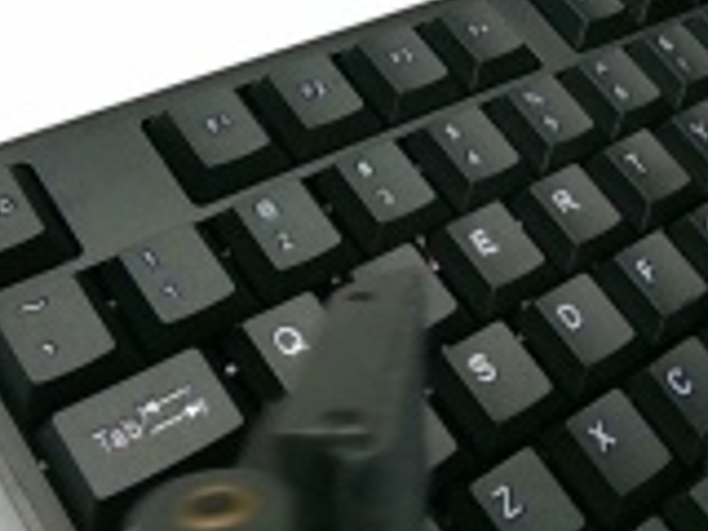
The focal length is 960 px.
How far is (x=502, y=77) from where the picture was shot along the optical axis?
0.186m

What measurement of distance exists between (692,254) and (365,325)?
9.8cm

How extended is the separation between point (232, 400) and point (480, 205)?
0.187ft

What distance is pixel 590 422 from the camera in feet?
0.478

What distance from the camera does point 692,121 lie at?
0.602 feet

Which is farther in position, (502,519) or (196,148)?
(196,148)

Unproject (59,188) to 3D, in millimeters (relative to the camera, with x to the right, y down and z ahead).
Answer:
(-45, -12, 158)

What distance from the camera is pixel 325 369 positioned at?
0.280 feet

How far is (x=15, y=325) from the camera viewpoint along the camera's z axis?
14.1 cm

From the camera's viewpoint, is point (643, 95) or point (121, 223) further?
point (643, 95)

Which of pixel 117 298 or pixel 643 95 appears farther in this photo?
pixel 643 95

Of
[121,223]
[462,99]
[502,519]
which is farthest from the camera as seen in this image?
[462,99]

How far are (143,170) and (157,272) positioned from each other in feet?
0.071

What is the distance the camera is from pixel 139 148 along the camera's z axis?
0.164 m

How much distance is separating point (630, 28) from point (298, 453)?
154 millimetres

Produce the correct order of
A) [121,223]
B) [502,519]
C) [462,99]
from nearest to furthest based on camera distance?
[502,519] → [121,223] → [462,99]

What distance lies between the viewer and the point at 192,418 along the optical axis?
13.7 centimetres

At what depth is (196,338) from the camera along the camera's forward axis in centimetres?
14.7

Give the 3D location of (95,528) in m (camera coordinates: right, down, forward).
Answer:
(-0.033, 0.034, 0.130)

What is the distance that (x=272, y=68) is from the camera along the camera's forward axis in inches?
6.84

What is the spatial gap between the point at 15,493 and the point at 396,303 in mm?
65

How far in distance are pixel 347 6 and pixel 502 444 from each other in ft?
0.381

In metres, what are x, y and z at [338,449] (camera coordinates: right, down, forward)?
(-0.001, 0.014, 0.074)
